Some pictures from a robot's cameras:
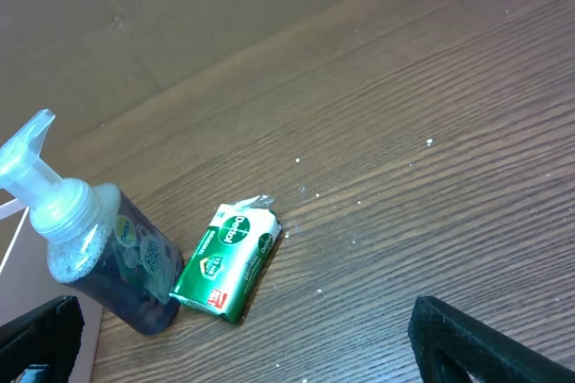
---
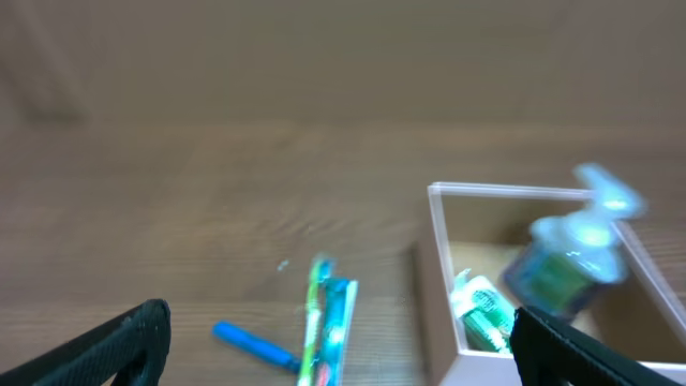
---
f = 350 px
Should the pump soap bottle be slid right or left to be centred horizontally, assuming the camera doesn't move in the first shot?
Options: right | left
right
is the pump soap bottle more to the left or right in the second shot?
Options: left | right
right
